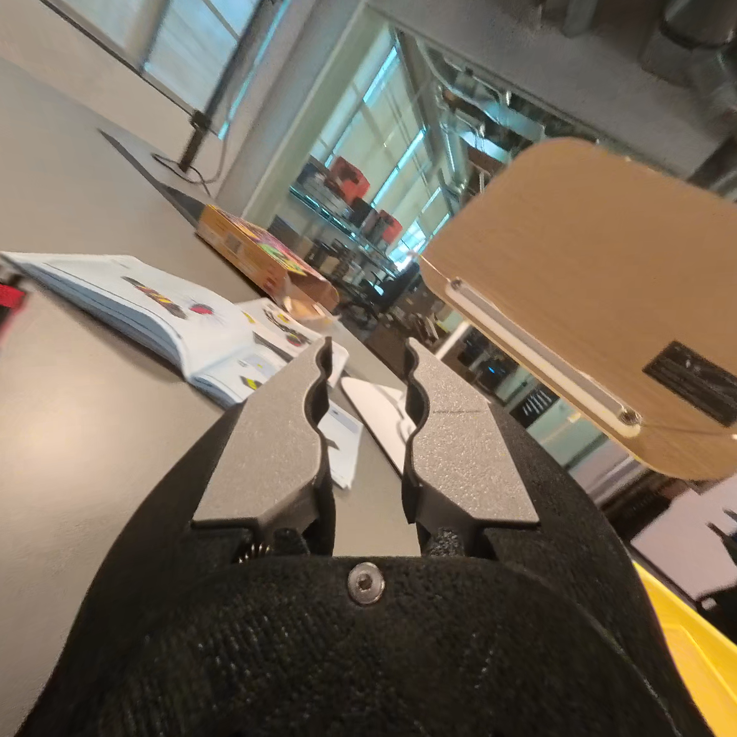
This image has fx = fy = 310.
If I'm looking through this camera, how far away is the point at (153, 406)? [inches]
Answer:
6.9 in
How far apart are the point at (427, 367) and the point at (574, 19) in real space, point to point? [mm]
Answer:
3292 mm
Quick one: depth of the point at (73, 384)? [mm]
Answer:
156 mm
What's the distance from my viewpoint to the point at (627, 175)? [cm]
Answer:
31.9 cm
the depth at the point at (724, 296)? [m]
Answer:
0.267 m
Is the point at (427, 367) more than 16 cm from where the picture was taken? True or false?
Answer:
false
